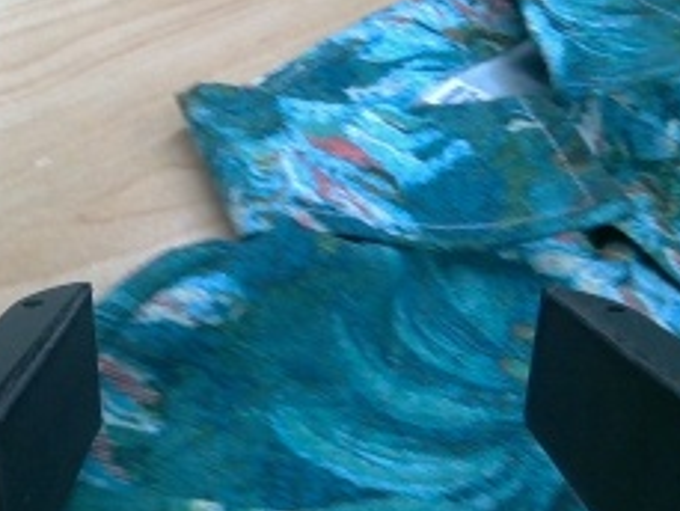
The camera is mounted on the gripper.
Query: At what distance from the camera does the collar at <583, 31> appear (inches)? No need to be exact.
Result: 8 in
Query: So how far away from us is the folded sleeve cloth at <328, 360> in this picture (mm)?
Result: 119 mm
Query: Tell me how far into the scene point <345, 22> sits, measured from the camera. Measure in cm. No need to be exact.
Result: 21 cm
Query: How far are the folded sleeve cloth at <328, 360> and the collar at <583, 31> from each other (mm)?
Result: 142 mm
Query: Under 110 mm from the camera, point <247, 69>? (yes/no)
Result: No
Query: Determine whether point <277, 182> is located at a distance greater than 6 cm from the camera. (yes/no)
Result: Yes
